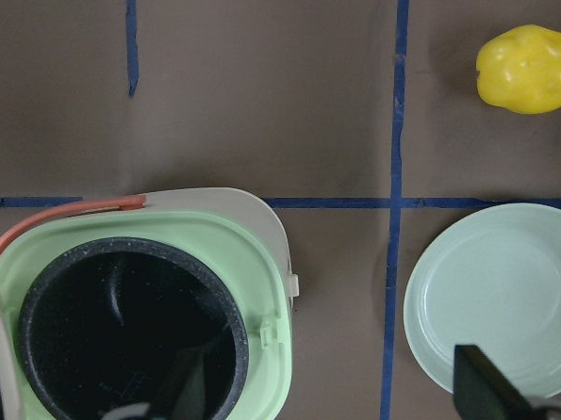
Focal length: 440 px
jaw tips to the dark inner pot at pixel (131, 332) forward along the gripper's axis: 20.5 centimeters
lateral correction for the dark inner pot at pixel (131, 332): Left
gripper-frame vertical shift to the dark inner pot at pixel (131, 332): Down by 7.3 centimeters
